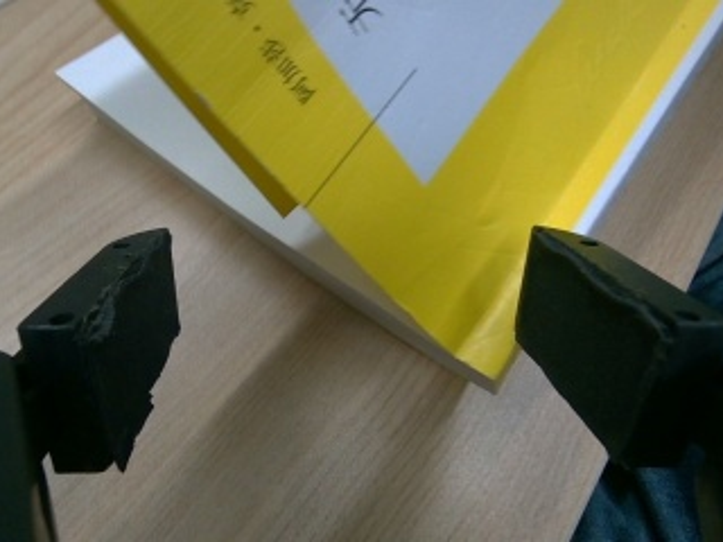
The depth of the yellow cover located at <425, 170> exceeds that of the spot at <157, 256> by 20 millimeters.
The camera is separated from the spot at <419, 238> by 103 millimeters.
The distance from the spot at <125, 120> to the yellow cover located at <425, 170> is 101 millimeters.
